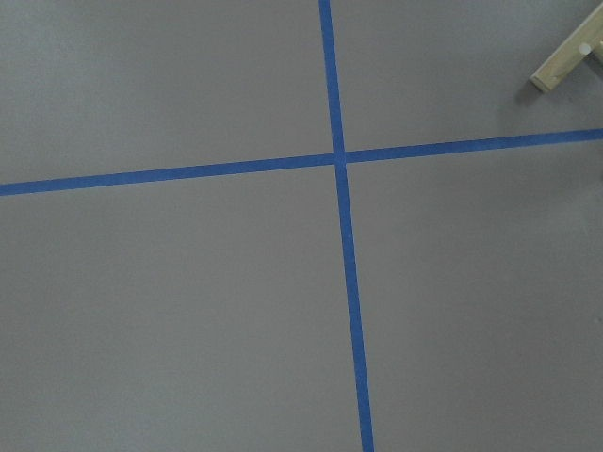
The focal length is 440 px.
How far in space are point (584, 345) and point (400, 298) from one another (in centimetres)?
16.3

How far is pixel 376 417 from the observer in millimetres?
375

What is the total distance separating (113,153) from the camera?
38.8cm

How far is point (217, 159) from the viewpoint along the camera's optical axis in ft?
1.27

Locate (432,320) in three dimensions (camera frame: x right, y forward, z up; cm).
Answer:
(11.3, 37.8, -7.9)

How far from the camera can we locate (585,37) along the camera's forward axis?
36.7 centimetres

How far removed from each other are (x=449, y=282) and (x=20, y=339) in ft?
1.24

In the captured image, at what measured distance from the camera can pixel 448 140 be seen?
38.5cm

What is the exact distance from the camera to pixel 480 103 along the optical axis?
386mm

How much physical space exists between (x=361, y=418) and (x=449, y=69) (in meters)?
0.31

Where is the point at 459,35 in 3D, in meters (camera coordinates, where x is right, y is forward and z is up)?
(0.140, 0.389, 0.172)

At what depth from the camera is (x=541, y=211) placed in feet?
1.25

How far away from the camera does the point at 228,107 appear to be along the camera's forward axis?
389 mm

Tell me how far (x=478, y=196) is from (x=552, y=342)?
0.14m

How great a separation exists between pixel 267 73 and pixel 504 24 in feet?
0.71

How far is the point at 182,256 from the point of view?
1.258 feet

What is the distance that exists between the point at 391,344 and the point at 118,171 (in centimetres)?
28.3

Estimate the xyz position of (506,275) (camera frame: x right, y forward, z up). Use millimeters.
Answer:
(177, 379, -41)
